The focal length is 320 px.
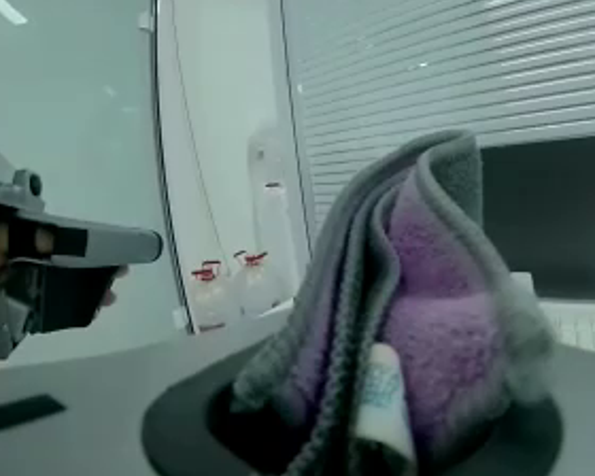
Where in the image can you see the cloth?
(411,292)

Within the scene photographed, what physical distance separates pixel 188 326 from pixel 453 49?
5.555 feet

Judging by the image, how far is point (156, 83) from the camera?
138.5cm

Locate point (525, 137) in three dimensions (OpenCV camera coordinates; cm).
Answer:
(35.0, -14.1, 39.9)

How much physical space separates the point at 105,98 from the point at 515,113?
154.3 cm

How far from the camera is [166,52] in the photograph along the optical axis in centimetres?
150.2

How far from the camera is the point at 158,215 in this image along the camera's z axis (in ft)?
4.974

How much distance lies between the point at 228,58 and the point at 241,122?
1.398 feet

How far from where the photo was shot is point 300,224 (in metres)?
0.805

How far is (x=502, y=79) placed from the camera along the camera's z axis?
395 millimetres

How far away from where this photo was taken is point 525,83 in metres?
0.373

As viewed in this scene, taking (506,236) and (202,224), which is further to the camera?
(202,224)

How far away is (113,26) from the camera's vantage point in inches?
47.24

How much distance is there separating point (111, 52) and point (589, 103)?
170.0cm

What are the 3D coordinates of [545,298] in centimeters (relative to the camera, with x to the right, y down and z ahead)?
(36.5, 11.3, 41.2)

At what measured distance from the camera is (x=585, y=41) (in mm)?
286

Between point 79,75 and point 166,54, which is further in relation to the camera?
point 166,54

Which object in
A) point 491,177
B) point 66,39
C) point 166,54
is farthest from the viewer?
point 166,54
